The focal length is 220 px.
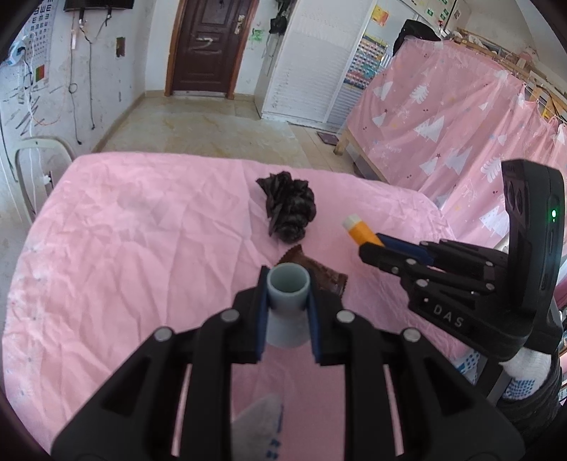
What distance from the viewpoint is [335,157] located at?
2029mm

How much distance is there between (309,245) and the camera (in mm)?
200

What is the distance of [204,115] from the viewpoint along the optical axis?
1906 millimetres

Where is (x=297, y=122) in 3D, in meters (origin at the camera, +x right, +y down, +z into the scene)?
(0.160, -1.228, 2.285)

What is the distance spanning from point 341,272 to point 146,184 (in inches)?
8.11

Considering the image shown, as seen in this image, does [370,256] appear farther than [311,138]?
No

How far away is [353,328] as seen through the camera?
0.232ft

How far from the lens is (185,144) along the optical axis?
1522 millimetres

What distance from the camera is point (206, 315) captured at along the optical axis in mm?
132

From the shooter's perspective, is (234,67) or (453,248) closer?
(453,248)

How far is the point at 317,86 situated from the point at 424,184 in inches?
62.11

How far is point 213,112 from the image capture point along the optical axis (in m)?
1.992

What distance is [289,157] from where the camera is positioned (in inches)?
69.82

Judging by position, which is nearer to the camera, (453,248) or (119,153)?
(453,248)

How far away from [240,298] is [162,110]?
2.472m

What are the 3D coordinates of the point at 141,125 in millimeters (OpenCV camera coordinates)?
(-1329, -968, 1553)

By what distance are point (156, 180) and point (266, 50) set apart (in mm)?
2644

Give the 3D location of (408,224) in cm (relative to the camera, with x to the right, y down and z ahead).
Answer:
(17.3, -0.7, 26.9)

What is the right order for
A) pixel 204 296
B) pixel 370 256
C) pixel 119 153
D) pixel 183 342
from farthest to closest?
1. pixel 119 153
2. pixel 370 256
3. pixel 204 296
4. pixel 183 342

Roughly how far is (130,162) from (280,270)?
0.699 feet

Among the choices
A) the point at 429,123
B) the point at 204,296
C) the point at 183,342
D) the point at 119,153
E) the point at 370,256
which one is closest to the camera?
the point at 183,342

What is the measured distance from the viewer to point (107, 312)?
105mm

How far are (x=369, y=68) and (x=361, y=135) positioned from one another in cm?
112.1
